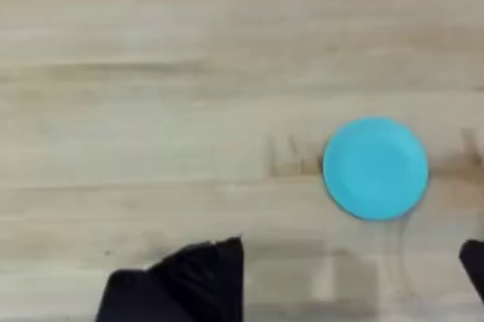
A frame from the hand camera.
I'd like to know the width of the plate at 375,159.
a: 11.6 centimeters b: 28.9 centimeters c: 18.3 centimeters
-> a: 11.6 centimeters
